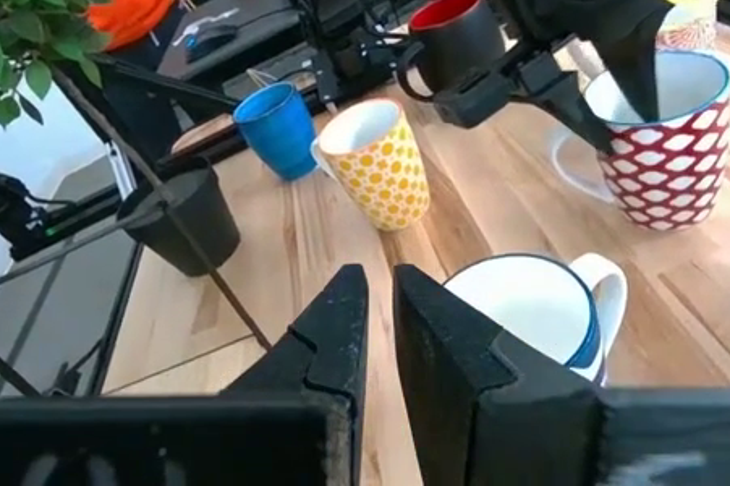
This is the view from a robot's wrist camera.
In a y-up frame laid over the photo, is the y component of the offset vector from the handle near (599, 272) toward the red-and-white patterned mug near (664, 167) negative or positive? -> positive
Tapping the red-and-white patterned mug on its left edge sends it which way, away from the centre or toward the centre of the image? -> away from the centre
If a printed copy of the photo were rotated by 180 degrees once, where would the red-and-white patterned mug be, left or right? -> left
Dragging the handle to the right in the image: away from the centre or toward the centre? -> away from the centre
To slide the handle to the horizontal centre of the photo, which way should it move, left or right? -> left
When handing tools across in bottom-to-top image order, which of the red-and-white patterned mug or the handle passes over first? -> the handle
